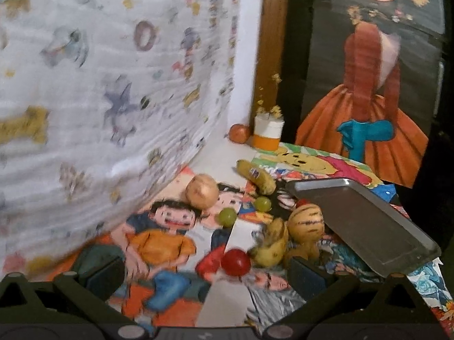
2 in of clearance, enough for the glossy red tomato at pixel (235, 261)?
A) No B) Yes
B
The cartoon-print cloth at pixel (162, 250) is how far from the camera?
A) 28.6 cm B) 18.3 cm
A
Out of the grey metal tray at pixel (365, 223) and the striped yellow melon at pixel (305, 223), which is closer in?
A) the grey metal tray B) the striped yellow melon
B
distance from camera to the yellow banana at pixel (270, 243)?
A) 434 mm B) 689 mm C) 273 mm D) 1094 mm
C
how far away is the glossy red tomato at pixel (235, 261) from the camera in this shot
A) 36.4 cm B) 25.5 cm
B
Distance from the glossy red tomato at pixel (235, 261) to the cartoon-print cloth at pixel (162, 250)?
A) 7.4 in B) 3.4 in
B
